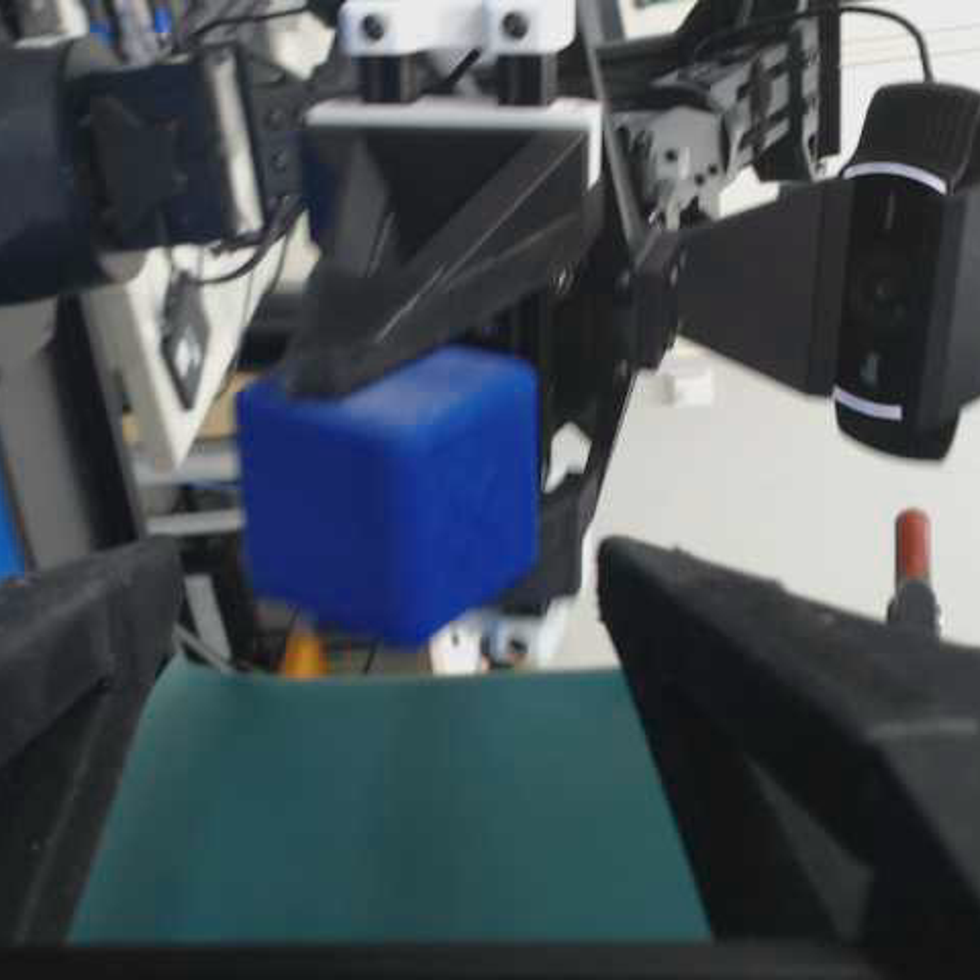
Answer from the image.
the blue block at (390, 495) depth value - 21.3 cm
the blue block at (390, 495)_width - 5.3 cm
